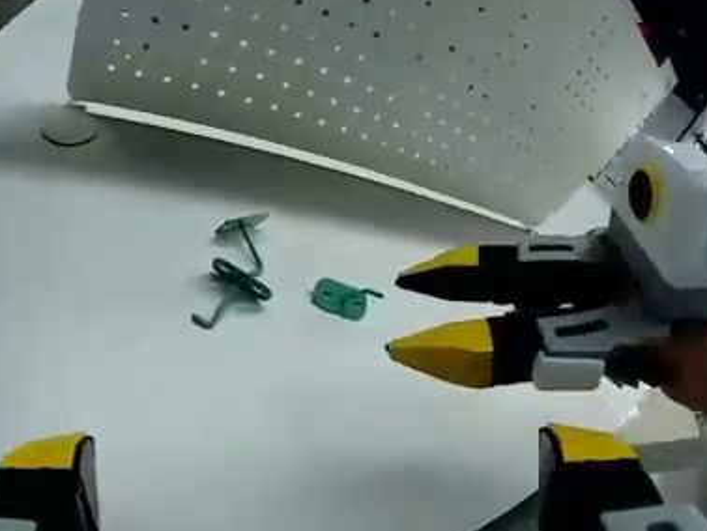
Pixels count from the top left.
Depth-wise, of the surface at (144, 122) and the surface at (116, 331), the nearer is the surface at (116, 331).
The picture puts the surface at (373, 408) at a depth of 26.1 centimeters.
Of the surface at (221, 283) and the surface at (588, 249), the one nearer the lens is the surface at (588, 249).
